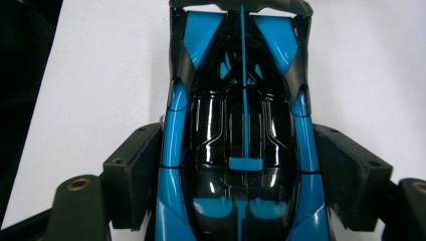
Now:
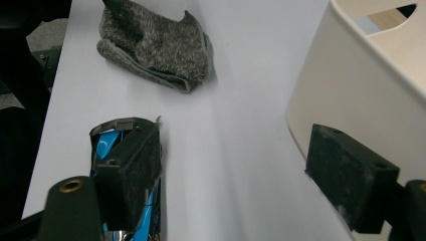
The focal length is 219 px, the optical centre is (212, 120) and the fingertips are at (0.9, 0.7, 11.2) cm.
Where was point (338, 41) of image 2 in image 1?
out of view
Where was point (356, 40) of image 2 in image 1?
out of view
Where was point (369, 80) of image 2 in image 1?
out of view
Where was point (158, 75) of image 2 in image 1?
out of view
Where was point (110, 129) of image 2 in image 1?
[208, 3]
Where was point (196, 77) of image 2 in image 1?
out of view
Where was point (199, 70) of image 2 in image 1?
out of view
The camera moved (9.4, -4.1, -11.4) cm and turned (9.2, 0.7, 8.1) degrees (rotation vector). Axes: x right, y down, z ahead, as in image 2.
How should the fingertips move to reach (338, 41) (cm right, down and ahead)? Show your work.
In image 1: out of view, so can't triangulate
Estimated depth ≈ 14.8 cm
Right of the camera = (x - centre x) · depth / focal length = (338 - 212) · 14.8 / 219 = 8.5 cm
Down from the camera = (y - centre y) · depth / focal length = (41 - 120) · 14.8 / 219 = -5.3 cm
From the fingertips = (right, down, depth) - fingertips = (8.5, -5.3, 14.8) - (0.9, 0.7, 11.2) = (7.6, -6.0, 3.6) cm
Is that point where the fingertips would close? no
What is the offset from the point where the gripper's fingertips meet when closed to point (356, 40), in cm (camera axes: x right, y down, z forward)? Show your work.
In image 1: out of view, so can't triangulate
Estimated depth ≈ 13.2 cm
Right of the camera = (x - centre x) · depth / focal length = (356 - 212) · 13.2 / 219 = 8.7 cm
Down from the camera = (y - centre y) · depth / focal length = (40 - 120) · 13.2 / 219 = -4.8 cm
From the fingertips = (right, down, depth) - fingertips = (8.7, -4.8, 13.2) - (0.9, 0.7, 11.2) = (7.8, -5.5, 2.0) cm
Is that point where the fingertips would close? no
